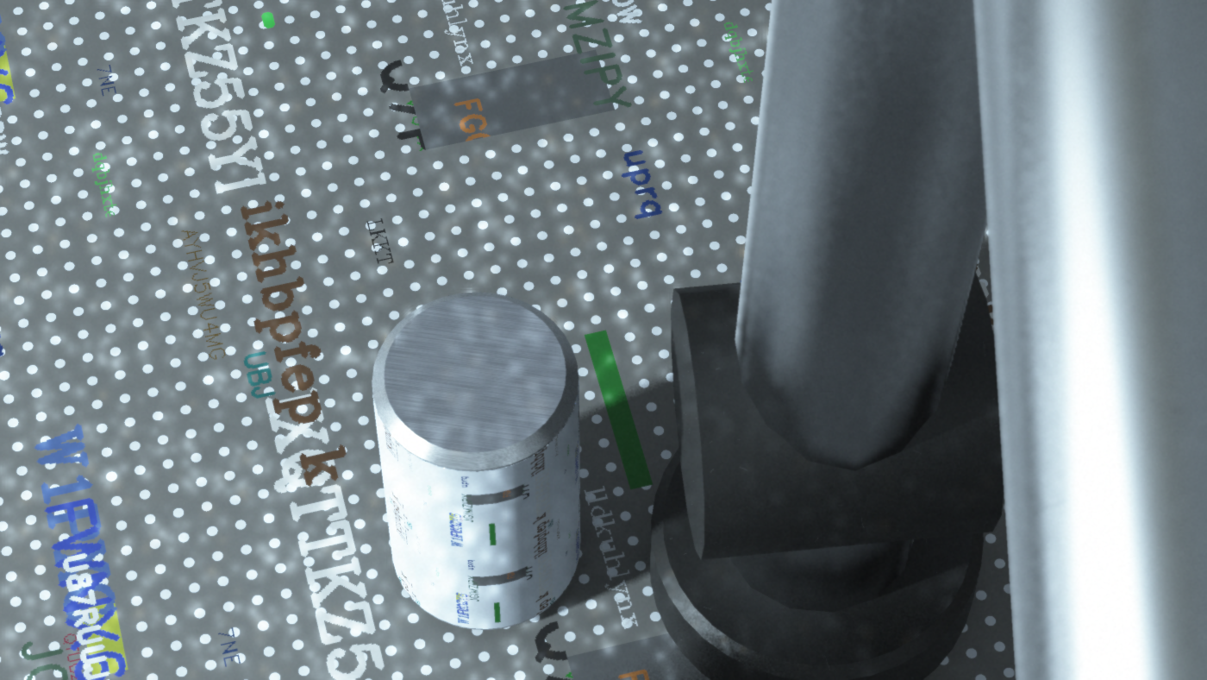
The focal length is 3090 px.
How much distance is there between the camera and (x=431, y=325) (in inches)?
39.09

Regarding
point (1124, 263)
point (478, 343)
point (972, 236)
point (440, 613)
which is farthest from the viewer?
point (440, 613)

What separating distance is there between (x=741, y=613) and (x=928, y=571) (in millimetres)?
65

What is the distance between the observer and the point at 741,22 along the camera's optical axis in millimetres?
1209

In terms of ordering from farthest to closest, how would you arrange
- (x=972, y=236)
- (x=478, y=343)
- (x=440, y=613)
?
(x=440, y=613) > (x=478, y=343) > (x=972, y=236)

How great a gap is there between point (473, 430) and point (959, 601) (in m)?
0.18

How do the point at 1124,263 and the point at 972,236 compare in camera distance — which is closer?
the point at 1124,263

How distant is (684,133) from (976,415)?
269mm

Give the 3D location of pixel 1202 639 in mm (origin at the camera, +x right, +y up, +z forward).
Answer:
(82, -41, 423)

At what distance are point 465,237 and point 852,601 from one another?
0.22 meters

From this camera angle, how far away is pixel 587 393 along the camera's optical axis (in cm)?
112.1

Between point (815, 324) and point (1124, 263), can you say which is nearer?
point (1124, 263)

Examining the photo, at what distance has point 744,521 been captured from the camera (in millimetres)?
956

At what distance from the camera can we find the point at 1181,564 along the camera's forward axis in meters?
0.42

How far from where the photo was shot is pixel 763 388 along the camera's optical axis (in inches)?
36.52

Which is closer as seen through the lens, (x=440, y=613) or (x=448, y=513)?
(x=448, y=513)

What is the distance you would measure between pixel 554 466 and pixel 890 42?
0.29 m

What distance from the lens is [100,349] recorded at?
3.709 ft

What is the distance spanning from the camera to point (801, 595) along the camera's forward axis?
3.374 ft

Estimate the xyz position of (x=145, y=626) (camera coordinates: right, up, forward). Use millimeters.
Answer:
(-159, -99, 1072)

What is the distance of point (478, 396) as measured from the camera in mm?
979

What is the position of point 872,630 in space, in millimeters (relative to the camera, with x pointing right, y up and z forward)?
(90, -97, 1033)

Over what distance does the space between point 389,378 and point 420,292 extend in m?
0.16
